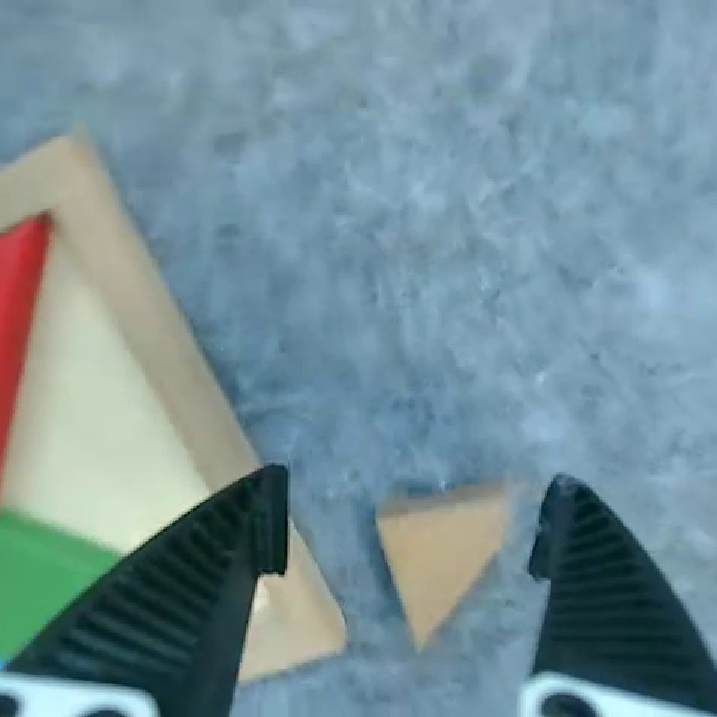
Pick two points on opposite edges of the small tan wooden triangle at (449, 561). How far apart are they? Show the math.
Physical size ≈ 2.5 cm
Opposite edges: (392, 576), (500, 549)
Size in the image = √((500 − 392)² + (576 − 549)²) = 111 px
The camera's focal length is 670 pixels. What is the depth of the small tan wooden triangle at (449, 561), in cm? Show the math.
Depth = focal length × physical size / size in the image = 670 × 2.5 / 111 = 15.1 cm
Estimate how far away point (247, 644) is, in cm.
15.7
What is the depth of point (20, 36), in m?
0.130
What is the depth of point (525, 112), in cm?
12.2
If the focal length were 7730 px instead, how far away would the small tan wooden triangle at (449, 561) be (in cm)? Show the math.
Depth = focal length × physical size / size in the image = 7730 × 2.5 / 111 = 174.1 cm
